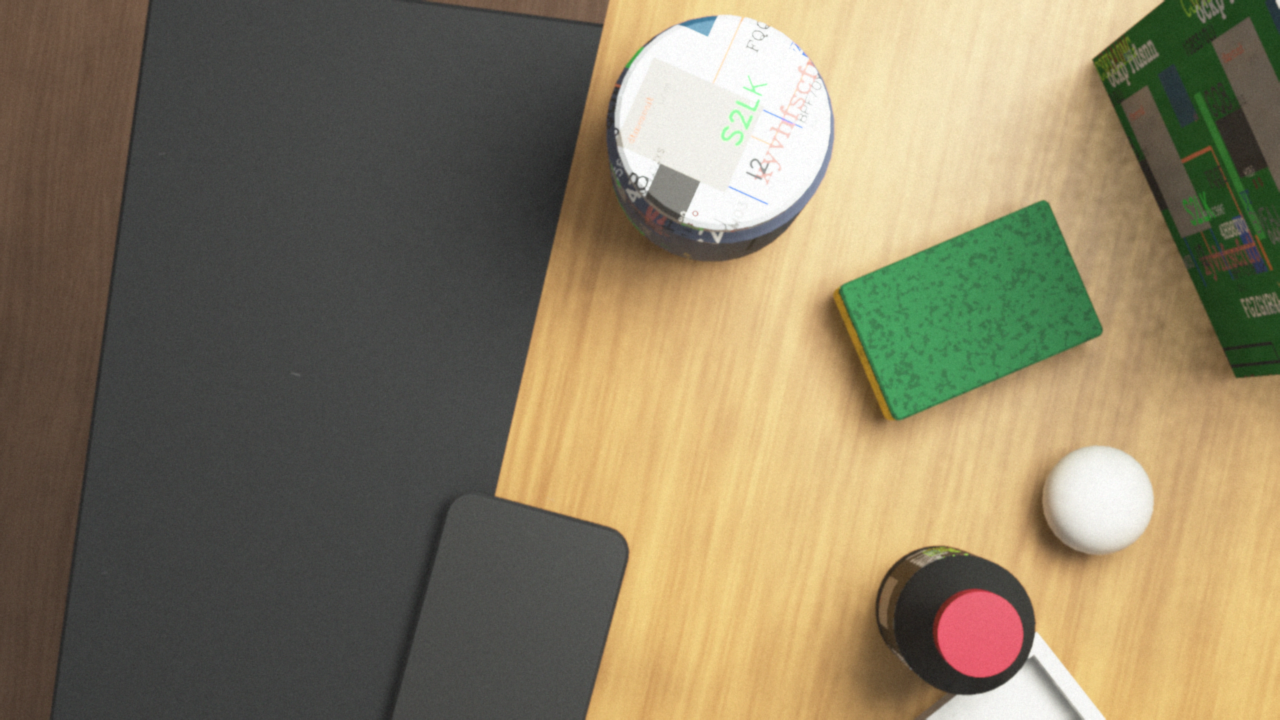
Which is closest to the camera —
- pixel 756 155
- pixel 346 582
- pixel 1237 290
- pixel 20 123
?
pixel 756 155

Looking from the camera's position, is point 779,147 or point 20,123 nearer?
point 779,147

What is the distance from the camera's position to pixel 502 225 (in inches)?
35.61

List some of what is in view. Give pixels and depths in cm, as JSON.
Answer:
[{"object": "jar", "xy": [718, 137], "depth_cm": 78.8}, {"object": "sponge", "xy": [967, 311], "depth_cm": 87.0}]

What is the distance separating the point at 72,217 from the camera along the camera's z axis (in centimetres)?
182.3

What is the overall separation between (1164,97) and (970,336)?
0.12 metres

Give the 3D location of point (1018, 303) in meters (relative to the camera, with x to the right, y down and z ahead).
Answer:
(0.147, -0.022, 0.870)

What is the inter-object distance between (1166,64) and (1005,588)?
198mm

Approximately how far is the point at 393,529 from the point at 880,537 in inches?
7.70

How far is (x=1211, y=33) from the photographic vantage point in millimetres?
746

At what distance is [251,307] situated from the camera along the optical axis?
2.964ft

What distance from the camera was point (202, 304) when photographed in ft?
2.96

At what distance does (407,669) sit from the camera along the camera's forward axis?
35.06 inches

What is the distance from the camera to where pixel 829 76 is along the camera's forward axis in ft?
2.97

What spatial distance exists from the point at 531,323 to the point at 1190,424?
0.880ft

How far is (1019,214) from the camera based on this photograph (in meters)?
0.87

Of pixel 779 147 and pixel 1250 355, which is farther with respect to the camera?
pixel 1250 355

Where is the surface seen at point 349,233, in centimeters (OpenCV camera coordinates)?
(-11.7, -5.1, 90.4)
